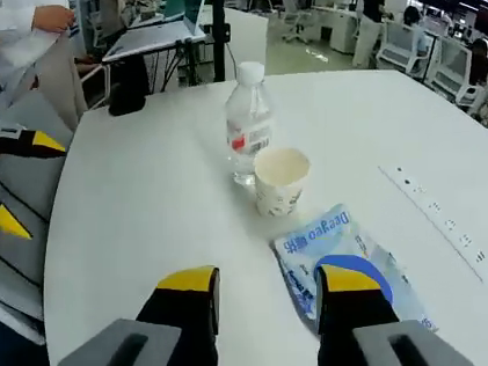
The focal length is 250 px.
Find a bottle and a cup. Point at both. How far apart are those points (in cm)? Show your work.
Bottle: pixel (248, 110), depth ≈ 28.6 cm
Cup: pixel (279, 168), depth ≈ 28.0 cm
Difference in the image plane ≈ 7.7 cm
Depth difference = 28.6 - 28.0 = 0.6 cm
Straight-line distance = √(difference in the image plane² + depth difference²) = √(7.7² + 0.6²) = 7.7 cm
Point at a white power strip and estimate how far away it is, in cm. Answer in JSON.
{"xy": [406, 183], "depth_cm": 37.9}
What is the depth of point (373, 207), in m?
0.338
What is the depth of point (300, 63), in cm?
335.7
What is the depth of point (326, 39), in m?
4.341
